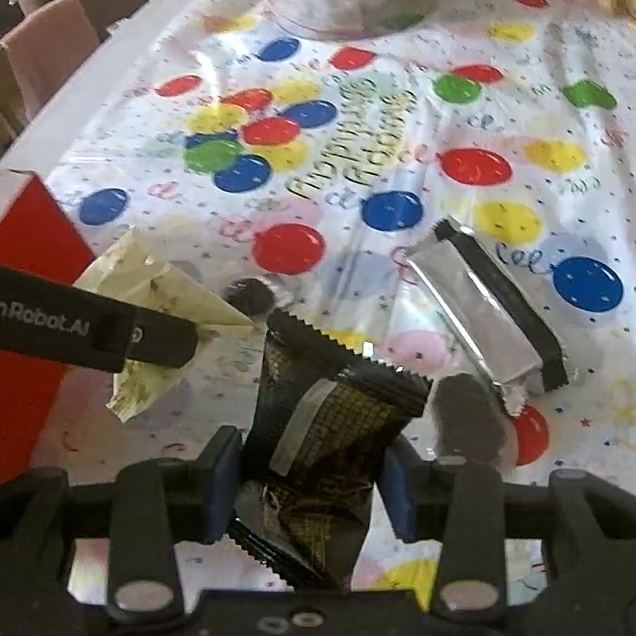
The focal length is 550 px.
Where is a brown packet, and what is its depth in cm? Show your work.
Pixel: (330, 408)
Edge pixels: (260, 560), (351, 351)
Apparent size = sqrt((351 - 260)**2 + (560 - 351)**2) = 228 px
Real size ~ 5.6 cm
Distance from the camera = focal length * real size / apparent size = 550 * 5.6 / 228 = 13.5 cm
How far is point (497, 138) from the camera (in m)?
0.392
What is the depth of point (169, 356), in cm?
17.8
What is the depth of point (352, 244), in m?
0.357
